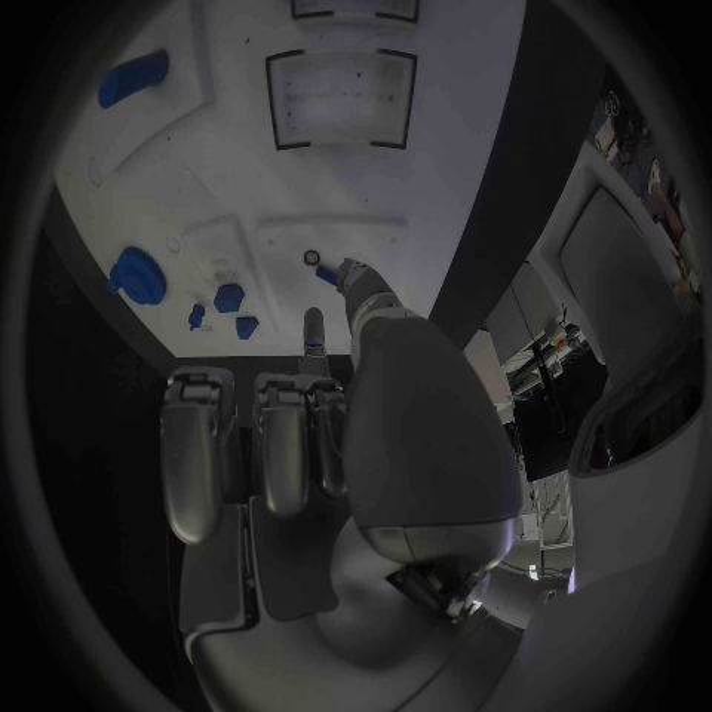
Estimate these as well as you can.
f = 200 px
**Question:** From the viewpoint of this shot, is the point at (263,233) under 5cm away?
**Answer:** No.

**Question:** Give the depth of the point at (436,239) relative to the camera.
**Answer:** 13.8cm.

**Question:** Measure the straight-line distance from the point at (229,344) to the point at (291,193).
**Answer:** 19.0cm.

